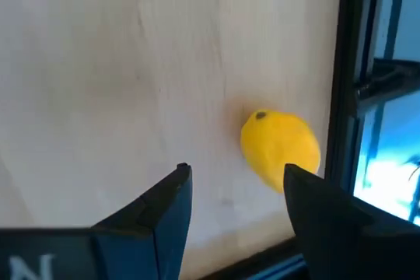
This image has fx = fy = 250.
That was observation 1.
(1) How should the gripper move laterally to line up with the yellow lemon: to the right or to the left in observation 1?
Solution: right
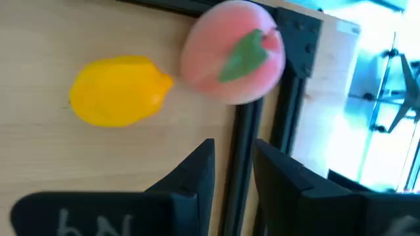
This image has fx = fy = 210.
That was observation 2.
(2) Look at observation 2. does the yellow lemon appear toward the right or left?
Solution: left
